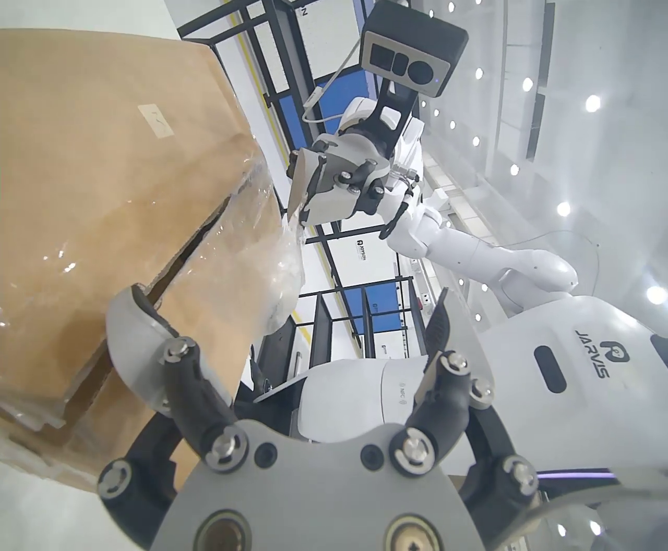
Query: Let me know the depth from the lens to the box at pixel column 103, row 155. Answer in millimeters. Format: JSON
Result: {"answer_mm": 113}
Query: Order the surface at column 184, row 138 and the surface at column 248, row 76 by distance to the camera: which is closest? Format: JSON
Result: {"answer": "surface at column 184, row 138"}
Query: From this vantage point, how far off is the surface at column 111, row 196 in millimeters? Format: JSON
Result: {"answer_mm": 114}
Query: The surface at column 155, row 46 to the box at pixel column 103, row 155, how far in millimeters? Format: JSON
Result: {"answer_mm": 114}
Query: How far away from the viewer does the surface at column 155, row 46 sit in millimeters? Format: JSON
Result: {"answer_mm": 159}
